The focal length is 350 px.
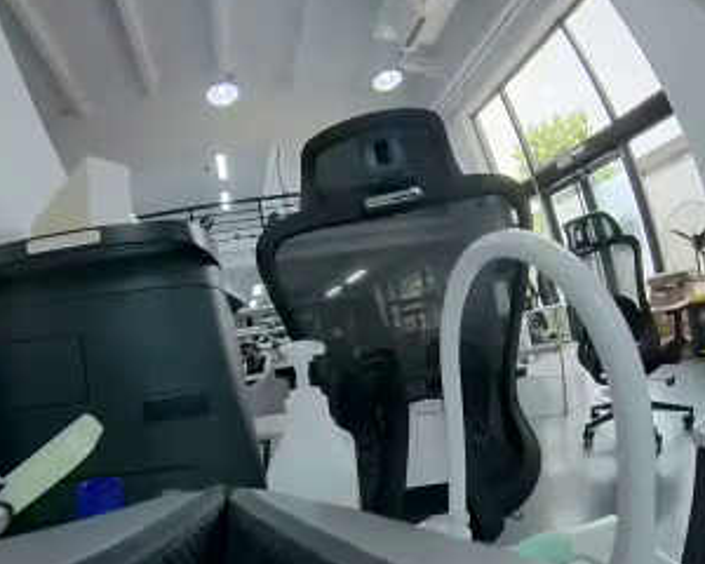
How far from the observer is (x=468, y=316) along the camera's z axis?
709 millimetres

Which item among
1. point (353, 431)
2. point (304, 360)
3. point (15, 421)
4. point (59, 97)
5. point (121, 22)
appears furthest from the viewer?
point (59, 97)

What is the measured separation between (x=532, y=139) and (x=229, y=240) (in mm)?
5415

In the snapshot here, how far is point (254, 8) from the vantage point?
15.669 ft

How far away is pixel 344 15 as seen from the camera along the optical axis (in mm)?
5341

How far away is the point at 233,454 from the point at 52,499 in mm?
335

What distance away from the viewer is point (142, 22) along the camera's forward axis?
426.8 centimetres

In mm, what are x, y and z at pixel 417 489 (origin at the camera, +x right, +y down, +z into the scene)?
(136, 370, 613)

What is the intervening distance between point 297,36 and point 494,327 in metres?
6.586

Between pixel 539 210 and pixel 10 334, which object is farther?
pixel 539 210

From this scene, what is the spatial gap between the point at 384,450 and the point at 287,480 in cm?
46.1

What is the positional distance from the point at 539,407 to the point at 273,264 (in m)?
2.846

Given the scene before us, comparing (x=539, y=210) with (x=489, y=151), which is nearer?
(x=539, y=210)

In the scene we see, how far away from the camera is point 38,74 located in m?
3.900

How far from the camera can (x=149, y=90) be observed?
5.308 meters

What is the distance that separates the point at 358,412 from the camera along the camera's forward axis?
723 millimetres

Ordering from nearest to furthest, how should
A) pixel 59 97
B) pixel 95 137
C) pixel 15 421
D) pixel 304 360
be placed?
pixel 304 360 → pixel 15 421 → pixel 59 97 → pixel 95 137

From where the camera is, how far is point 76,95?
4.595 meters

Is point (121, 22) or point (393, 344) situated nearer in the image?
point (393, 344)

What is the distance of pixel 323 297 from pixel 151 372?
34.3 centimetres

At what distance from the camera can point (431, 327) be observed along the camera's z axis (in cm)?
70.8

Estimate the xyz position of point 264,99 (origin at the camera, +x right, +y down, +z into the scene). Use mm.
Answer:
(-1486, -3503, 6328)

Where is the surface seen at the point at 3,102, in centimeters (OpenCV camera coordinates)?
(-234.4, -141.6, 160.5)
